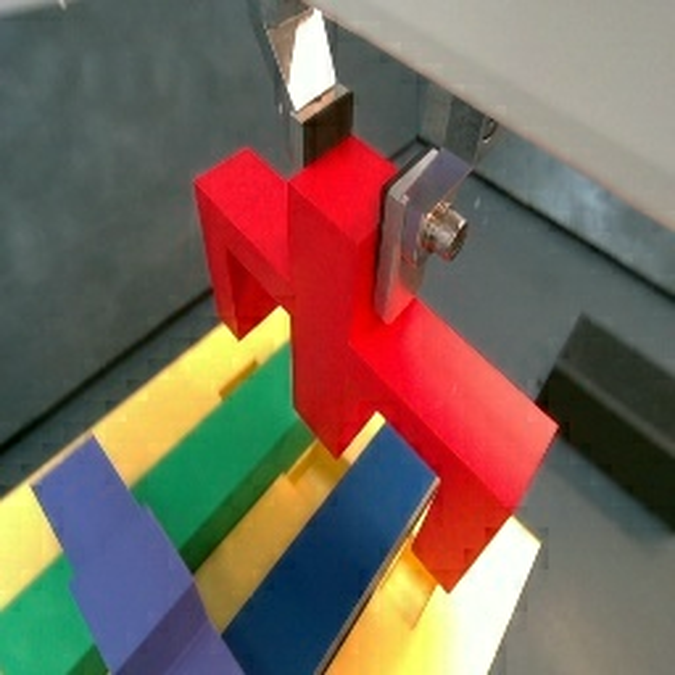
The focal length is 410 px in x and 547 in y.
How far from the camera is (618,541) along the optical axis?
299 mm

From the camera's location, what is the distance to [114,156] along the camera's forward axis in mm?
344

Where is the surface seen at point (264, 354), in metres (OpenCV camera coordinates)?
(-0.046, 0.007, 0.292)

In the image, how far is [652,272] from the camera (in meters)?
0.458

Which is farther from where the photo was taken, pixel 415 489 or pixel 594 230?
pixel 594 230

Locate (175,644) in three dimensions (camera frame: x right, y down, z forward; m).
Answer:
(-0.056, 0.083, 0.149)

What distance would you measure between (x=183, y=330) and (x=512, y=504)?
0.316 metres

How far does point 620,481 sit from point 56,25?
1.695ft

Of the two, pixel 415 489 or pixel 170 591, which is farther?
pixel 415 489

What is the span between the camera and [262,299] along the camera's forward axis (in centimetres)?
21.7

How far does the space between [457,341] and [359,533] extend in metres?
0.097

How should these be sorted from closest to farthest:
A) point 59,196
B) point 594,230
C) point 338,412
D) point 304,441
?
1. point 338,412
2. point 304,441
3. point 59,196
4. point 594,230

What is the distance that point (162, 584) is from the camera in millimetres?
138

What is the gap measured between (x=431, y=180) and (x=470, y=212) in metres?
0.439

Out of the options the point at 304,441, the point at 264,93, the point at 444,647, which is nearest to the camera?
the point at 444,647

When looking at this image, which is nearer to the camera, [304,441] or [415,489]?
[415,489]

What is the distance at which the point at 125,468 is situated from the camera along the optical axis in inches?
9.39

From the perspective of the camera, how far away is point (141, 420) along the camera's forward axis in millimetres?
256

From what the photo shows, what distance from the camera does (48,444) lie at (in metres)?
0.301

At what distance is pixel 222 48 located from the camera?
0.407 meters

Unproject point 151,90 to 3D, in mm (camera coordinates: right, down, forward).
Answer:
(-158, -167, 364)

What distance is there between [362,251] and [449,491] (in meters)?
0.064

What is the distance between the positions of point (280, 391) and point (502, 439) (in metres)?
0.143
